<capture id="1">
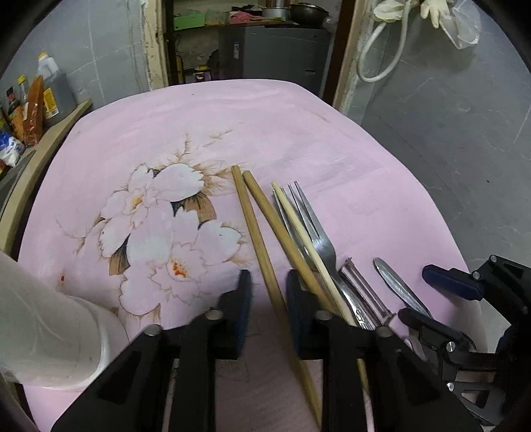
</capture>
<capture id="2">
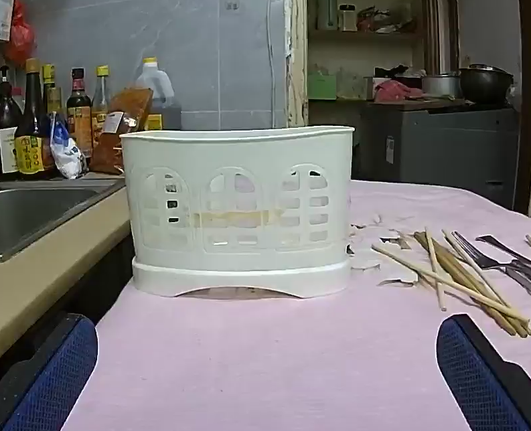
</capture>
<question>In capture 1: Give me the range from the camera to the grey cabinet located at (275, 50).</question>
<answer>728 mm.</answer>
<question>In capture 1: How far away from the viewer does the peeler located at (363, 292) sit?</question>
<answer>119 mm.</answer>
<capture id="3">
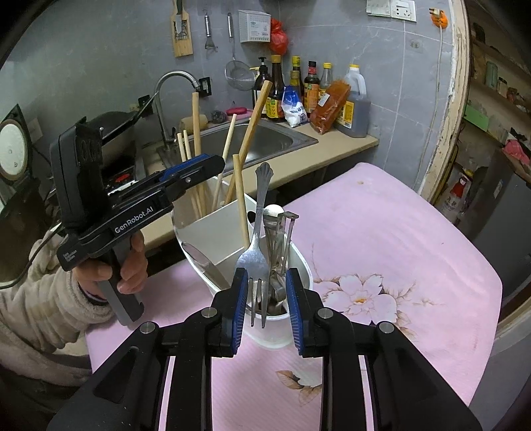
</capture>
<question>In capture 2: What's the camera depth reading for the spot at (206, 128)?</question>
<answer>966 mm.</answer>
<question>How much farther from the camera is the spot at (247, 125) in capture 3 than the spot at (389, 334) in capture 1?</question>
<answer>667 mm.</answer>
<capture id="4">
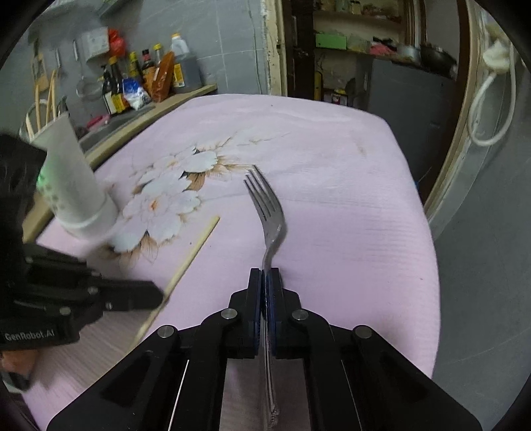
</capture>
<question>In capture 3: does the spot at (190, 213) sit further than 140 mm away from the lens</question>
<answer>Yep.</answer>
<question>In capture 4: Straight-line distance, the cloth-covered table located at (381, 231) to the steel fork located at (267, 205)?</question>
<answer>94 mm.</answer>
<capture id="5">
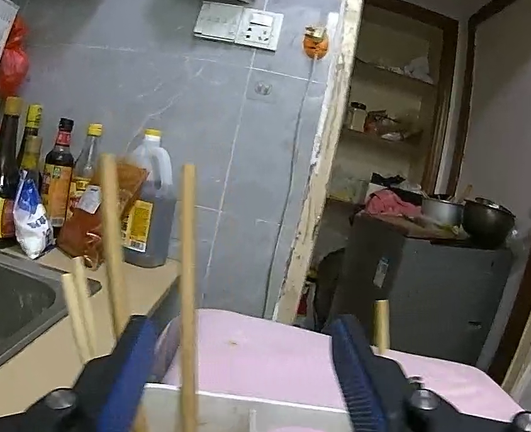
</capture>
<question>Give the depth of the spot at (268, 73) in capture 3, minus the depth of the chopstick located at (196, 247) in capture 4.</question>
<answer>499 mm.</answer>
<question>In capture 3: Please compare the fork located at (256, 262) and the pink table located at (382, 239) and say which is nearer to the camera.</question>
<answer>The fork.</answer>
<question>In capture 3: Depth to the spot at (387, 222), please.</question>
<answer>315 mm.</answer>
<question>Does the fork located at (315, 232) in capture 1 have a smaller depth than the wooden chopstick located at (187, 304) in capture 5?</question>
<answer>Yep.</answer>
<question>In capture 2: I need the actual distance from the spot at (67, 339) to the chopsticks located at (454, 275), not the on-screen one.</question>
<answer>339 mm.</answer>
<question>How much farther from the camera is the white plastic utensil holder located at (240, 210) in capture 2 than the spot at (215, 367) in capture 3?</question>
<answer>120 mm.</answer>
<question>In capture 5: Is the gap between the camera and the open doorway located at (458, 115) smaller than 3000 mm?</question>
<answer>Yep.</answer>
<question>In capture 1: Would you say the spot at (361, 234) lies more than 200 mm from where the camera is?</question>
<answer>Nope.</answer>
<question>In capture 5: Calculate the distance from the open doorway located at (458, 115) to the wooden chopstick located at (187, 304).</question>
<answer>2107 mm.</answer>
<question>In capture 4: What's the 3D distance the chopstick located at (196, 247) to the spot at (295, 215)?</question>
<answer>81 mm.</answer>
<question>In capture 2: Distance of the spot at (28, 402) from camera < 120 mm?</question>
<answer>Yep.</answer>
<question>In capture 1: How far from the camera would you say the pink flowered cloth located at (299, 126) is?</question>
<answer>222 mm.</answer>
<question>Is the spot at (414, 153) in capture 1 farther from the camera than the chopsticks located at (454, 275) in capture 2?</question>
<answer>Yep.</answer>
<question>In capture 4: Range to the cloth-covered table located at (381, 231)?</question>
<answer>136 mm.</answer>
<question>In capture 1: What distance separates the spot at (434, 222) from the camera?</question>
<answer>153 mm.</answer>
